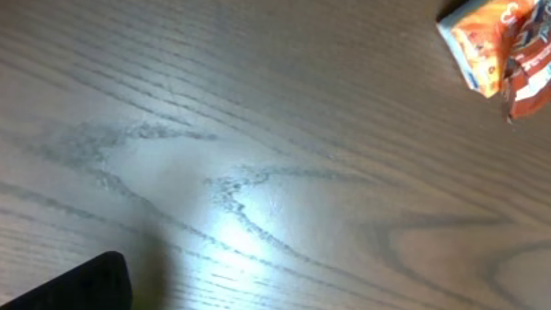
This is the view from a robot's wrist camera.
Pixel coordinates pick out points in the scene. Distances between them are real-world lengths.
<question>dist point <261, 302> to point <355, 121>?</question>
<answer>Roughly 152mm</answer>
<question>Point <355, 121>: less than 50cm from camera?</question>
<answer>Yes</answer>
